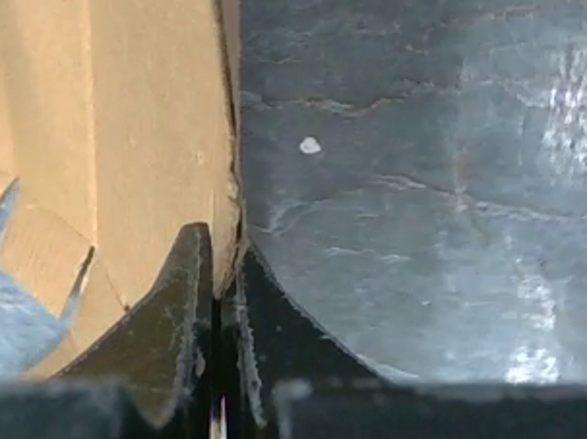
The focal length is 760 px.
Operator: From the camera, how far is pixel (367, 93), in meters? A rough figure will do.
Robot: 0.27 m from the camera.
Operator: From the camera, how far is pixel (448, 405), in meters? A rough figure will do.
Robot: 0.04 m from the camera.
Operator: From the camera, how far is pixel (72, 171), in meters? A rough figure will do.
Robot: 0.30 m from the camera.
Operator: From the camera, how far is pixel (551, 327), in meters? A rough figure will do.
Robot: 0.28 m from the camera.
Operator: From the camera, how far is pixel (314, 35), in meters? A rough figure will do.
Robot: 0.27 m from the camera.
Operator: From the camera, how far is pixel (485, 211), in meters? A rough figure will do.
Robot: 0.27 m from the camera.
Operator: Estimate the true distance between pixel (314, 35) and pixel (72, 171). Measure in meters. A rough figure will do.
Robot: approx 0.11 m
